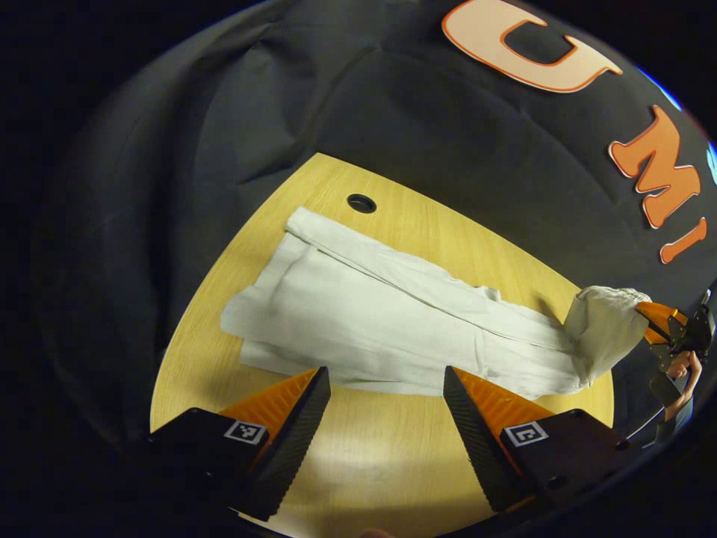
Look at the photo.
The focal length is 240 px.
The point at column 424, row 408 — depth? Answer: about 226mm
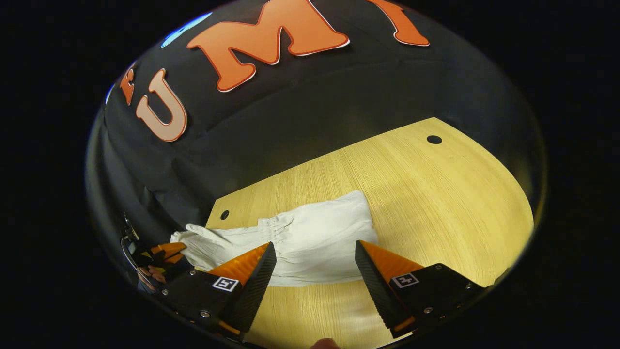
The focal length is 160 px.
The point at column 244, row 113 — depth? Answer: about 371mm
